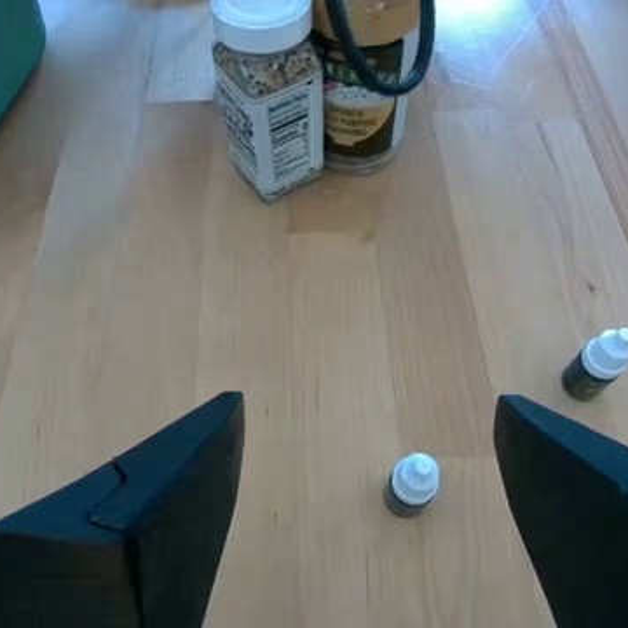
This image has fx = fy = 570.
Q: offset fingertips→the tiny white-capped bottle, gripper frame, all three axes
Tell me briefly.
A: 0.026 m to the right, 0.075 m down and 0.081 m forward.
